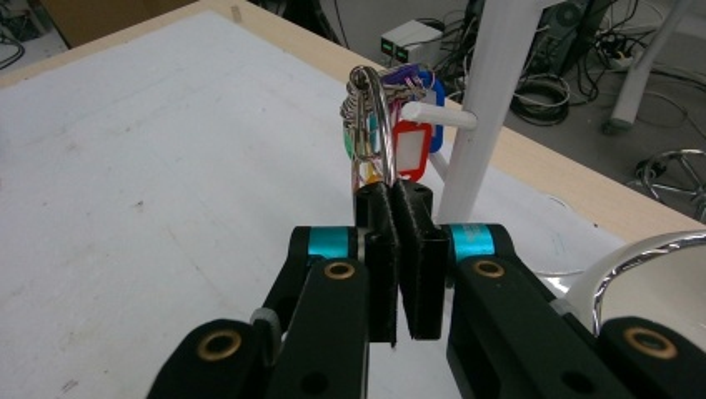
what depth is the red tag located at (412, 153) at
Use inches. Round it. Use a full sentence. Measured from the camera, the red tag located at (412, 153) is 7 inches away.
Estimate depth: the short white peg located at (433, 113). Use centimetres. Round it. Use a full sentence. The range from the camera to the short white peg located at (433, 113) is 13 centimetres.
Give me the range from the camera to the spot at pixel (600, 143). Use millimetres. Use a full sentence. The camera sees the spot at pixel (600, 143) at a depth of 1375 millimetres.
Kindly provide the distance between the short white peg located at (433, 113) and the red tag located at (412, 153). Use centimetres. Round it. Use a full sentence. A string stretched from the short white peg located at (433, 113) to the red tag located at (412, 153) would measure 5 centimetres.
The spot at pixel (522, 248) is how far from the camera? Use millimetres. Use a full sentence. From the lens, the spot at pixel (522, 248) is about 265 millimetres away.
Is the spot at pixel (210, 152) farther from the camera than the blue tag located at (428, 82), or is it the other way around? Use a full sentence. Seen from the camera, of the spot at pixel (210, 152) and the blue tag located at (428, 82) the further one is the spot at pixel (210, 152).
